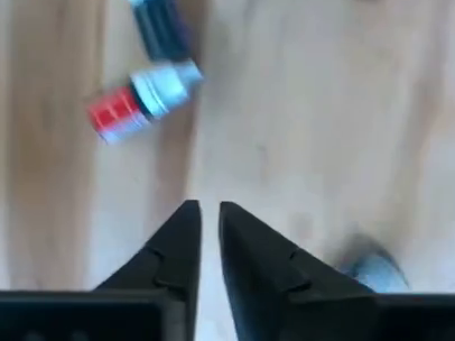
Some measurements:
The span of the small red-labelled bottle at pixel [140, 102] from edge to edge is 2.0 centimeters.
The length of the small red-labelled bottle at pixel [140, 102] is about 4.7 centimeters.
The camera sees the small red-labelled bottle at pixel [140, 102] at a depth of 14.2 centimeters.
